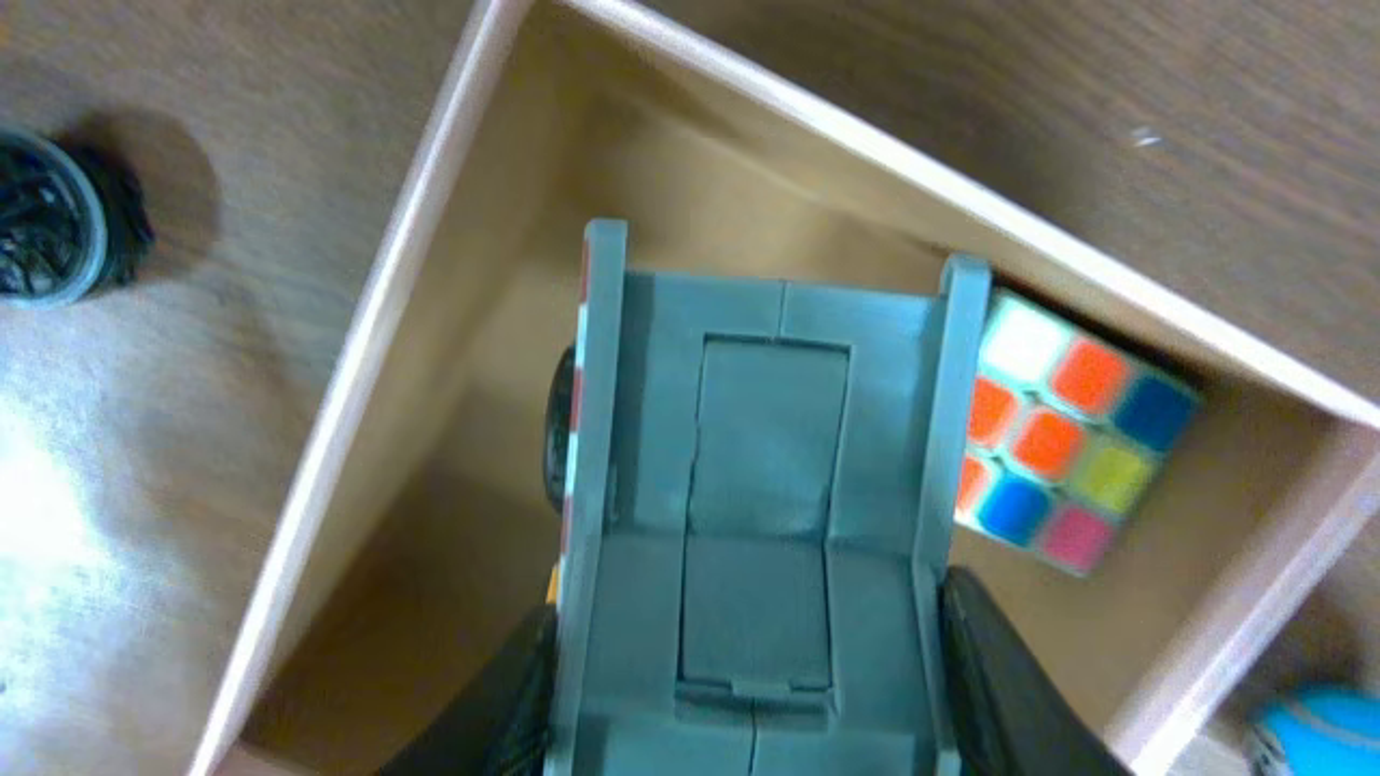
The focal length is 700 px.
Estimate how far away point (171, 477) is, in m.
0.246
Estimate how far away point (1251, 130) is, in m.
0.215
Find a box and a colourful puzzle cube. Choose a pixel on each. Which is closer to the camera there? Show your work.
Box: pixel (606, 119), depth ≈ 21.5 cm
Colourful puzzle cube: pixel (1081, 417), depth ≈ 17.8 cm
Depths: 17.8 < 21.5
Closer to the camera: colourful puzzle cube
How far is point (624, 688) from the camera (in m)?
0.078
